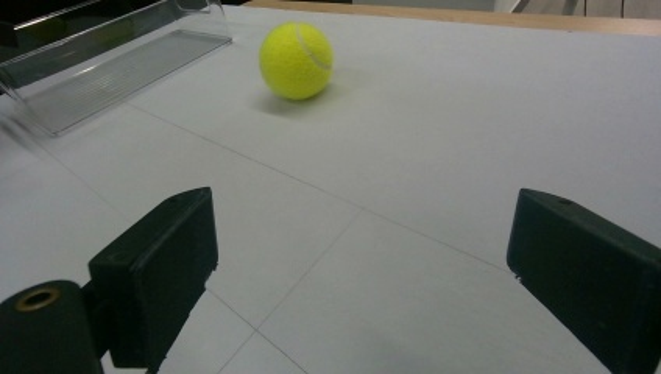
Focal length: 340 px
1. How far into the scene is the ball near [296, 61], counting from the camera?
Somewhere near 28 centimeters.
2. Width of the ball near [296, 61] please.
I'd estimate 6 centimeters.
